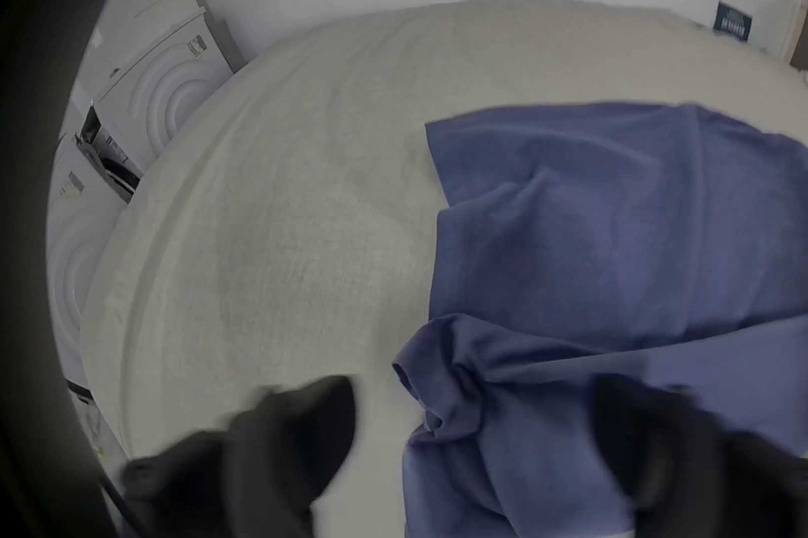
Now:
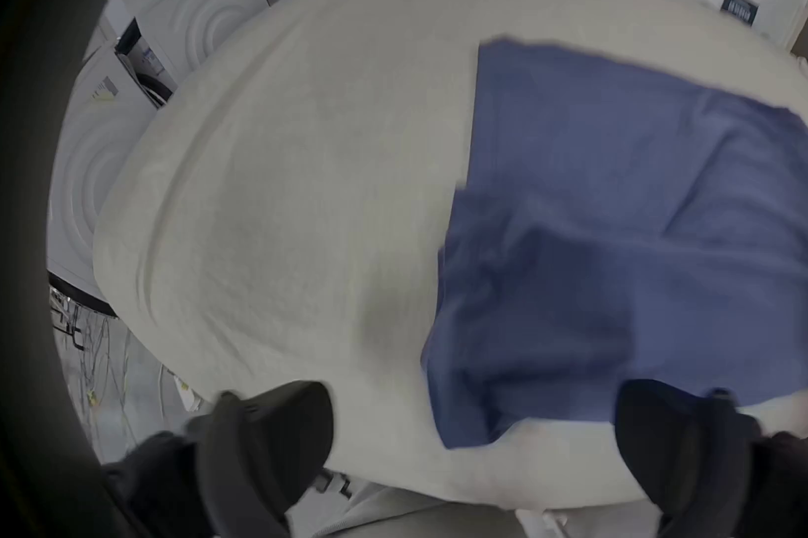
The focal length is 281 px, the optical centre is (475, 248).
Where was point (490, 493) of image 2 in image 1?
out of view
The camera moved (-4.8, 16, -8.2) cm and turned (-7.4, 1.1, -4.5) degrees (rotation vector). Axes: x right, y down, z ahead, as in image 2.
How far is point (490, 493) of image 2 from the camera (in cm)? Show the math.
Same point in image 1: out of view, so can't triangulate
Depth ≈ 13.4 cm
